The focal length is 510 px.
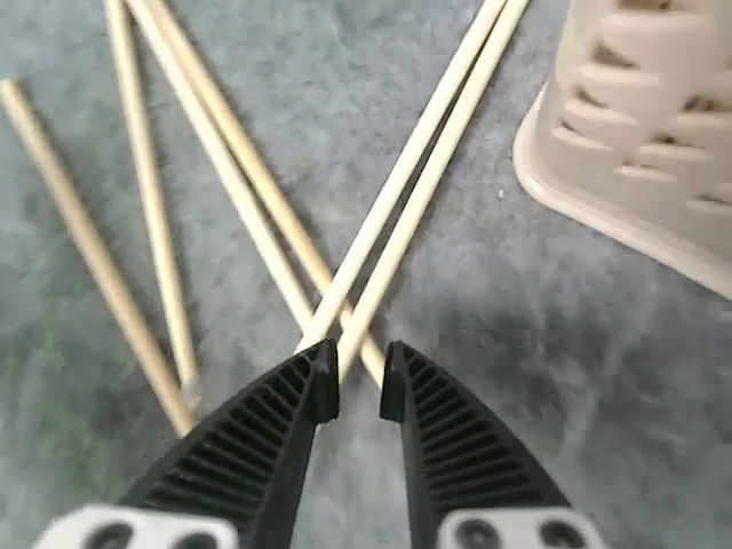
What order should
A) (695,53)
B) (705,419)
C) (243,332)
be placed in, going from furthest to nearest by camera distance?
(243,332)
(705,419)
(695,53)

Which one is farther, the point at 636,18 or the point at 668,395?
the point at 668,395

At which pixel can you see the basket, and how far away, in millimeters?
[641, 127], 94 millimeters

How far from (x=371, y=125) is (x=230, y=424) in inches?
4.28

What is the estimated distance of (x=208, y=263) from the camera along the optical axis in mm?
174

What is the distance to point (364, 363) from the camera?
0.16 meters

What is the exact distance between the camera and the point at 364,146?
16.9 cm

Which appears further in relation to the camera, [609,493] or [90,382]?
[90,382]

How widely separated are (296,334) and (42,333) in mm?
92

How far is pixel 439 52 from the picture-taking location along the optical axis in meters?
0.17

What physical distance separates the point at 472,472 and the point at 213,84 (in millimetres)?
154

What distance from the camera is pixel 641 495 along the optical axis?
145mm

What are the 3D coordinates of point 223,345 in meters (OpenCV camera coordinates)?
(-0.051, 0.023, 0.170)

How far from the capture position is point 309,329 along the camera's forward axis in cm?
16.0

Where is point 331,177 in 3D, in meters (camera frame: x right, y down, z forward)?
(-0.015, -0.032, 0.169)

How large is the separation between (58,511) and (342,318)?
0.12 meters

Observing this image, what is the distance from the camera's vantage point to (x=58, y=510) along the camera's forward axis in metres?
0.17

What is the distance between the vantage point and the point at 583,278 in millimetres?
153
